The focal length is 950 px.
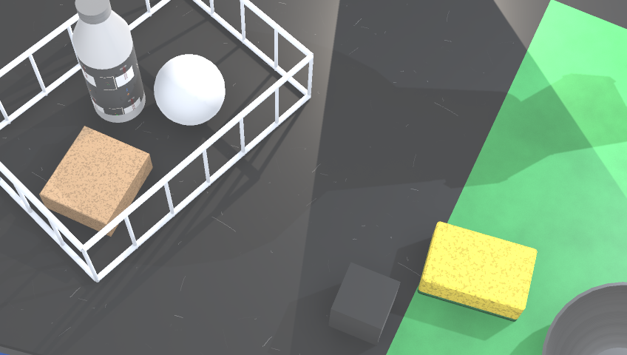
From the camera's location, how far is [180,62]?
0.94 m

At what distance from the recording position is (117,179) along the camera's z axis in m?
0.92

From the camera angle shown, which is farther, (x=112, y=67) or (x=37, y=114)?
(x=37, y=114)

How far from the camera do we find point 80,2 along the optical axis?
33.37 inches

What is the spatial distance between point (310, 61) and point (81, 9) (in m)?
0.23

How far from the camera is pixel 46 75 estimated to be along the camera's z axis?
100.9cm

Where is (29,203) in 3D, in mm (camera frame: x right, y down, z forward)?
(-281, 25, 942)

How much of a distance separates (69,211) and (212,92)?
0.591ft

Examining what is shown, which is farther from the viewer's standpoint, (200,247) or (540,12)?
(540,12)

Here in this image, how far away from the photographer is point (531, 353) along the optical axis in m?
0.89

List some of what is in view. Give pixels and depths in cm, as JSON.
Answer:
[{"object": "bottle", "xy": [108, 61], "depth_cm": 88.8}, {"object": "ball", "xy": [189, 89], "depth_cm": 93.0}, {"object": "sponge", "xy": [478, 271], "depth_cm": 88.5}, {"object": "box", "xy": [96, 180], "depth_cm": 92.1}]

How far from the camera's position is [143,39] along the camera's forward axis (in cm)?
103.4

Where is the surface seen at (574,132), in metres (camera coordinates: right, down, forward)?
(0.274, -0.048, 1.000)

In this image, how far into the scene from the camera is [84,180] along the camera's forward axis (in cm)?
92.1

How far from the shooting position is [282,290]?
35.84 inches

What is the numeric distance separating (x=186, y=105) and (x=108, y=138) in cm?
8.5

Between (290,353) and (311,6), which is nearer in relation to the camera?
(290,353)

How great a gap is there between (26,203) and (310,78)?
1.002 ft
